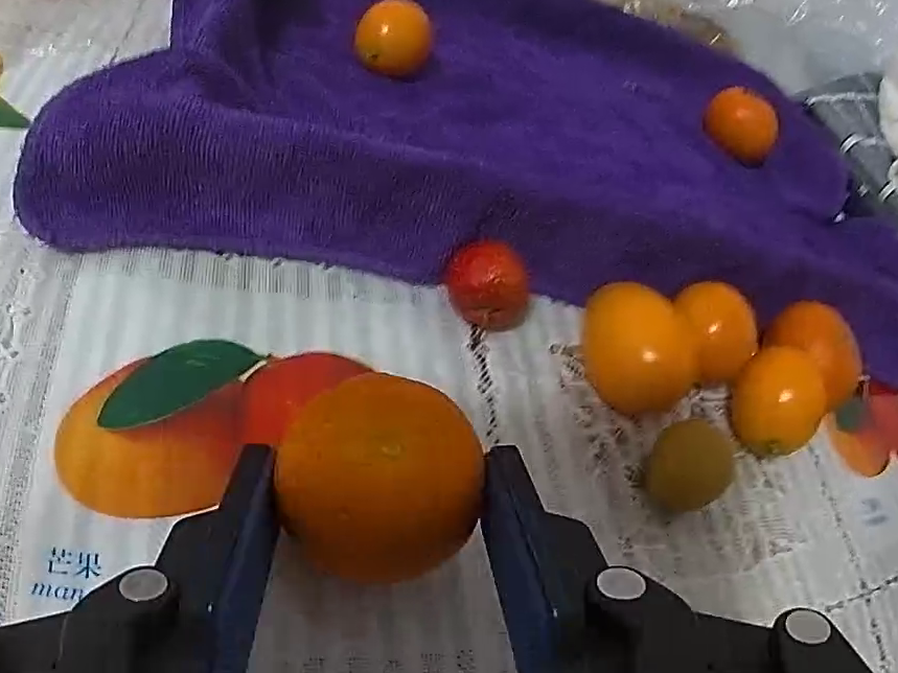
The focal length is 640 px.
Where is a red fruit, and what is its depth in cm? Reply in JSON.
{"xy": [485, 278], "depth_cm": 16.7}
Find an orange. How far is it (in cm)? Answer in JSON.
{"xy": [381, 458], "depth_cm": 10.2}
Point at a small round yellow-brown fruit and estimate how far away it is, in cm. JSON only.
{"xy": [689, 467], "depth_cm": 14.3}
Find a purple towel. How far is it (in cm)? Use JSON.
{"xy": [549, 128], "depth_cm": 26.2}
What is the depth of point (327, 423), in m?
0.107
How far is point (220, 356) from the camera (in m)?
0.151
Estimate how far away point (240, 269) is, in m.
0.171
